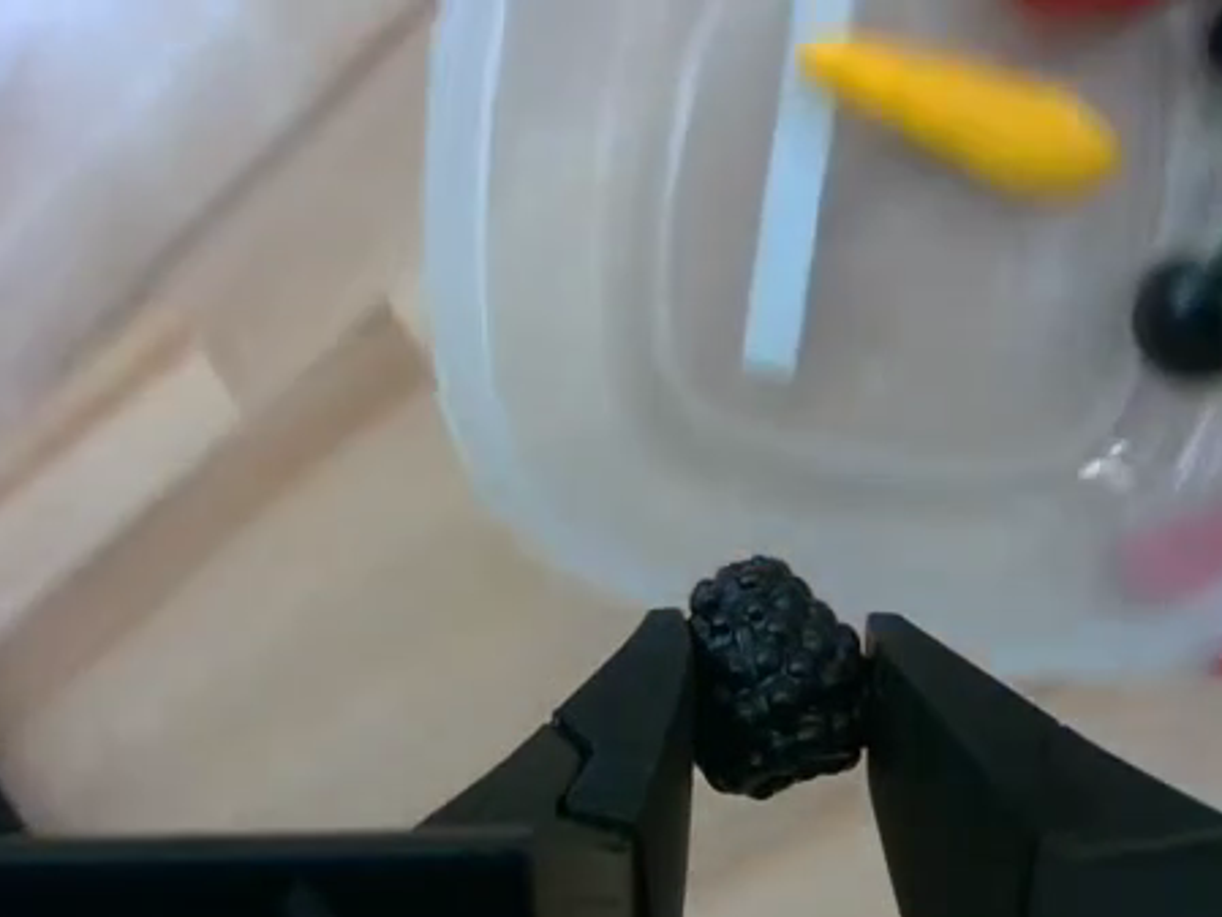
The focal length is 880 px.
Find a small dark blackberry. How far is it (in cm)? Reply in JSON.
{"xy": [774, 678], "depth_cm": 10.3}
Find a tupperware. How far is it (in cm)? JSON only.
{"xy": [551, 466], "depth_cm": 22.7}
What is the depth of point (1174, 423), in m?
0.197
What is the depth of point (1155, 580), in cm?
20.2
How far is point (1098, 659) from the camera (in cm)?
20.7
